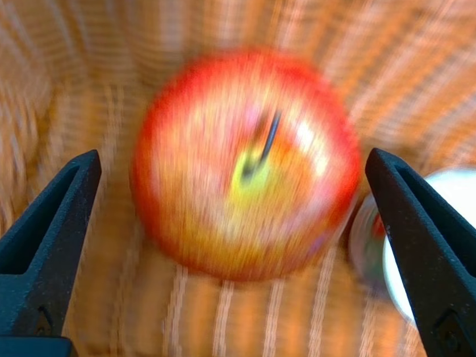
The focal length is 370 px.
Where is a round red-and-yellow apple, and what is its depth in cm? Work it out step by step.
Location: (246, 164)
Edges: (220, 278), (273, 52)
Span in the image = sqrt((273 - 220)**2 + (278 - 52)**2) = 232 px
True span ~ 7.0 cm
Depth = focal length * true span / span in the image = 370 * 7.0 / 232 = 11.2 cm
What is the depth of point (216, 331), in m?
0.17
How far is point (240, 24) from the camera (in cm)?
13.6
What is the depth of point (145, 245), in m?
0.17
